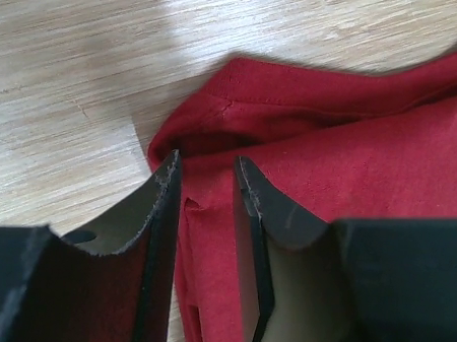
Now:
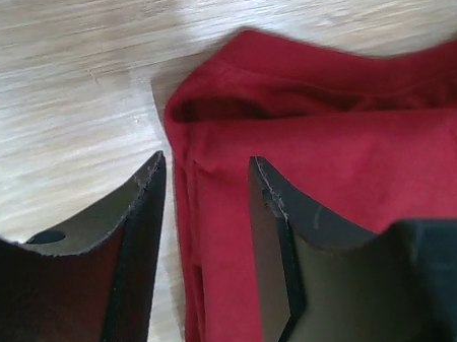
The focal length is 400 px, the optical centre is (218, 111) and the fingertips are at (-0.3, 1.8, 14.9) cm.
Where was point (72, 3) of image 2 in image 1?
[53, 28]
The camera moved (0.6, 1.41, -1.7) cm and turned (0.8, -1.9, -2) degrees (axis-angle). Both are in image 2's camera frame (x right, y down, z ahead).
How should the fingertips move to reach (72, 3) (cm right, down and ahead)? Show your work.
In image 1: (53, 28)
Lens distortion: small
Without the rotation = (53, 28) rotated by (-0.8, 1.9, 2) degrees = (72, 29)
Shift in y = 29 - 3 = 26 px
Pixels from centre = 29 - 111 = -82 px
Depth = (focal length * move down - pixels from centre * move ahead) / shift = (400 * 1.41 - (-82) * (-1.7)) / 26 = (564 - 139.4) / 26 = 424.6 / 26 = 16.3 cm
Right of the camera = (x - centre x) * depth / focal length = (72 - 218) * 16.3 / 400 = -5.9 cm
Down from the camera = (y - centre y) * depth / focal length = (3 - 111) * 16.3 / 400 = -4.4 cm
From the fingertips = (right, down, depth) - fingertips = (-5.9, -4.4, 16.3) - (-0.3, 1.8, 14.9) = (-5.6, -6.2, 1.4) cm
Between the fingers? no
